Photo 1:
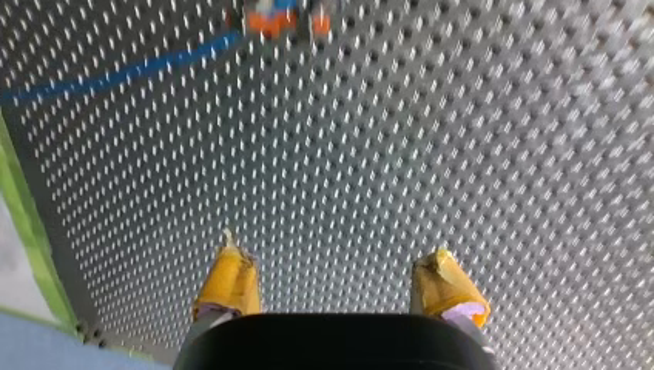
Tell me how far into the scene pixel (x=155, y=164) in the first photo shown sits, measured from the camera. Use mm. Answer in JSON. {"answer_mm": 457}
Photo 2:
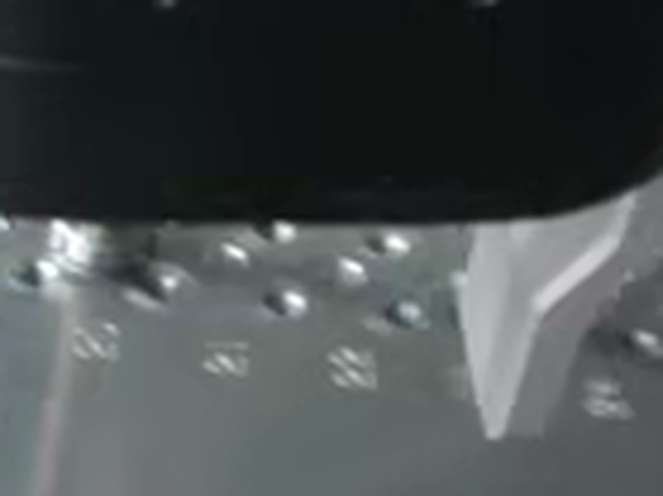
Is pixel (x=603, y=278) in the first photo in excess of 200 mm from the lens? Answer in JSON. {"answer": true}
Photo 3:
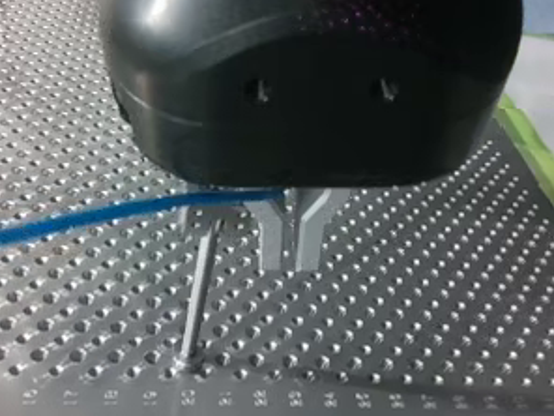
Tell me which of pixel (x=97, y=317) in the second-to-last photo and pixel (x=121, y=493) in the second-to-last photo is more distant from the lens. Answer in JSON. {"answer": "pixel (x=97, y=317) in the second-to-last photo"}
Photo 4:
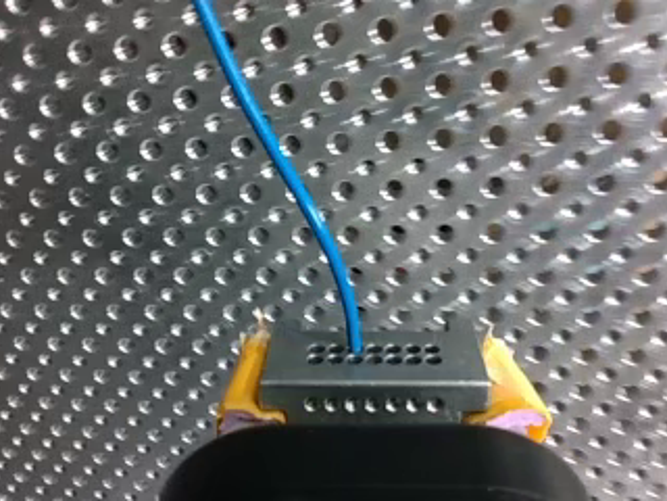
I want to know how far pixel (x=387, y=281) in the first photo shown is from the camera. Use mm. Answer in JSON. {"answer_mm": 488}
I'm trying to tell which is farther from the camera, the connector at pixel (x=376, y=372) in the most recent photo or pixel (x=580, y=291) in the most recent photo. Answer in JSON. {"answer": "pixel (x=580, y=291) in the most recent photo"}
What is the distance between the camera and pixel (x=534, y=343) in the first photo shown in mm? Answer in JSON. {"answer_mm": 495}
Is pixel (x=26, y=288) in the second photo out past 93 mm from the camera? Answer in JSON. {"answer": true}
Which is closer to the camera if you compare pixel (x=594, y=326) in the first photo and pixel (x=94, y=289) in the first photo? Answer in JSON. {"answer": "pixel (x=594, y=326) in the first photo"}
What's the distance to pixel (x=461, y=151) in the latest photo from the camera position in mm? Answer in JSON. {"answer_mm": 240}
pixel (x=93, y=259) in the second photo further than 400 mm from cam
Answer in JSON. {"answer": false}
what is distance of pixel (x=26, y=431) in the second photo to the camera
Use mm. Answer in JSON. {"answer_mm": 194}
